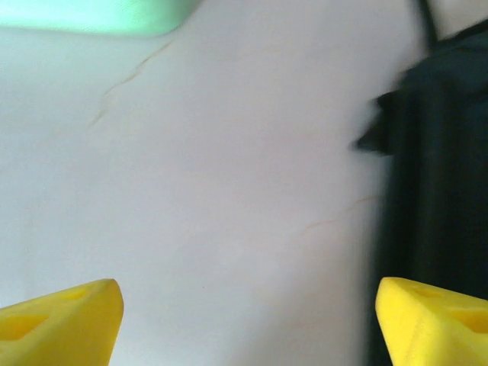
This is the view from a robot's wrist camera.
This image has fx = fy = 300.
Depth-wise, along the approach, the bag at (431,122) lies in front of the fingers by 0.140m.
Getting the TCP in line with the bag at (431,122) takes 0.130m right and 0.019m up.
